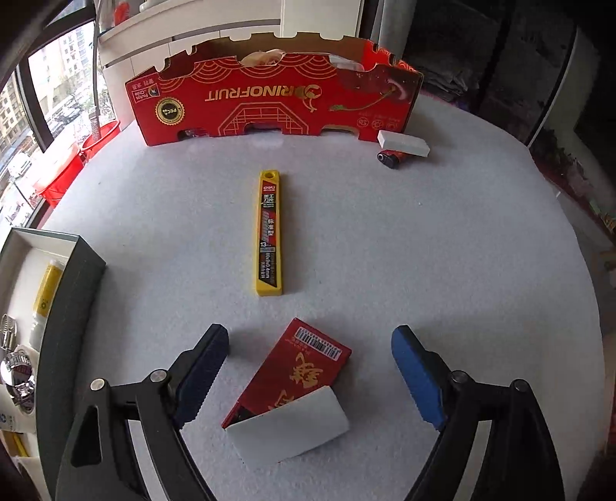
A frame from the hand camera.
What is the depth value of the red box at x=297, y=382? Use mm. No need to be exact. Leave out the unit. 99
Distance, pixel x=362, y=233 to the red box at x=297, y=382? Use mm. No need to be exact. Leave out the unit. 103
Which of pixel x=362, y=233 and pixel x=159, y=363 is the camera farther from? pixel x=362, y=233
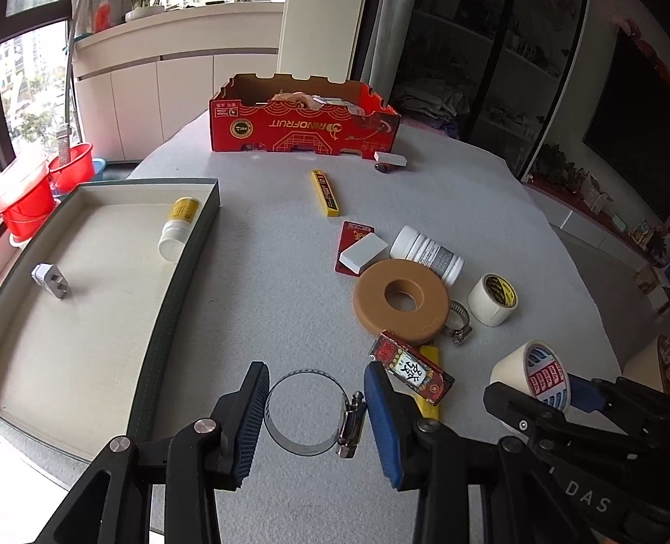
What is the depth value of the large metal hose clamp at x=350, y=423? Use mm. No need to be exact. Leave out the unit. 108
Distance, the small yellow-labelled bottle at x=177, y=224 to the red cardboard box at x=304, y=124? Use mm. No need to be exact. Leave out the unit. 264
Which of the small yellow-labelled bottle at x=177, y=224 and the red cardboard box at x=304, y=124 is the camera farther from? red cardboard box
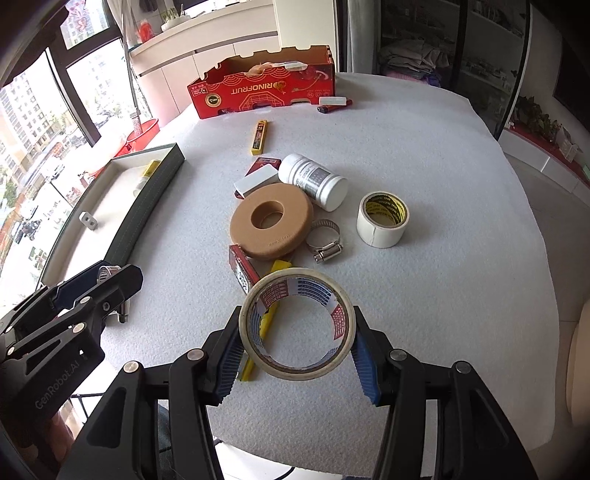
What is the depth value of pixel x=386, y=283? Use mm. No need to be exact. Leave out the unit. 190
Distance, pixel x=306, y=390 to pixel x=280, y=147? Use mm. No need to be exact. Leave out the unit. 298
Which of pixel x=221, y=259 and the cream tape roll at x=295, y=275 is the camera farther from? pixel x=221, y=259
